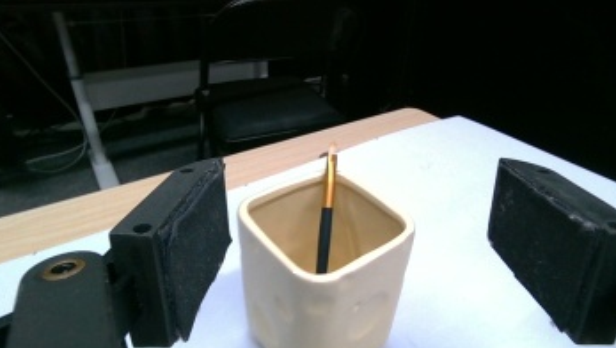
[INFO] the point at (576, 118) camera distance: 39.5 in.
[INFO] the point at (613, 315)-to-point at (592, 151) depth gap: 36.2 in.
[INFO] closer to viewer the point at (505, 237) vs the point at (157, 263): The point at (157, 263).
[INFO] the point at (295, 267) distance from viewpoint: 7.2 in.
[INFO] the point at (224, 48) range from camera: 36.9 in.
